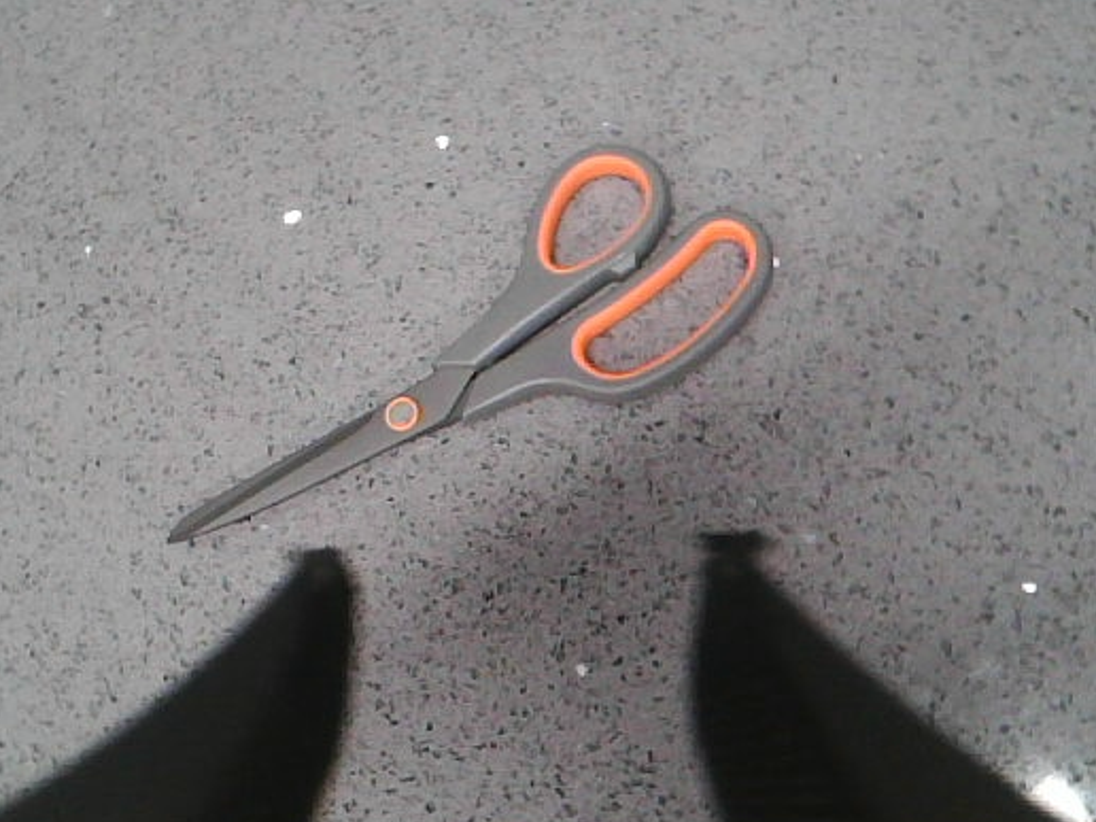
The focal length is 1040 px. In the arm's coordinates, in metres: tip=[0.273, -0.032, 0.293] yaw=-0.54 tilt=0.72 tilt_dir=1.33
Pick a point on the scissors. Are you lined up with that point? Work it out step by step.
Scissors: pixel (527, 340)
Spot straight below the gripper: (669, 664)
Error right in the image ≈ -0.041 m
Error up in the image ≈ 0.094 m
Image right, in the arm's axes = (cos(yaw), sin(yaw)) = (cos(-0.54), sin(-0.54)) = (0.858, -0.514)
Image up, in the arm's axes = (-sin(yaw), cos(yaw)) = (0.514, 0.858)
Move = error right × image right + error up × image up = -0.041 × (0.858, -0.514) + 0.094 × (0.514, 0.858) = (0.013, 0.102) m
Target = tip + move = (0.273, -0.032) + (0.013, 0.102) = (0.286, 0.070) m
Distance to move = √(0.013² + 0.102²) = 0.103 m
Lined up (within 0.02 m)? 0.103 ≥ 0.02, so no
